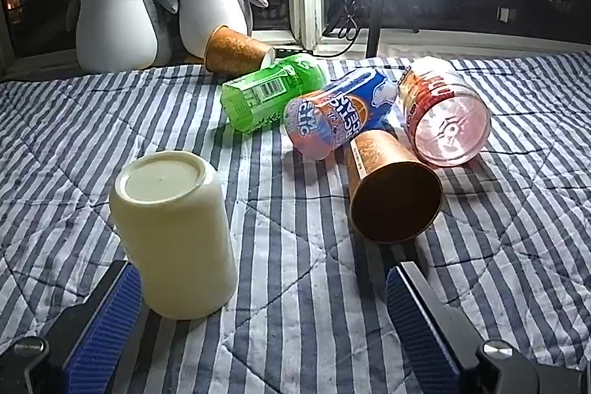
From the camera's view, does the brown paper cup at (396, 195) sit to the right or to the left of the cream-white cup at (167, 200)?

right

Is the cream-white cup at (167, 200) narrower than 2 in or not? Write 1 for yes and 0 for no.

0

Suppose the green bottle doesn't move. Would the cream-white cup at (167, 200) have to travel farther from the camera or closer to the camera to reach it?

farther

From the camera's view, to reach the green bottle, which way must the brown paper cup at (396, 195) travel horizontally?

left

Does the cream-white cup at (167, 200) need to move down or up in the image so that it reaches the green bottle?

up

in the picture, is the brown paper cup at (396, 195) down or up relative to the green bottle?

down

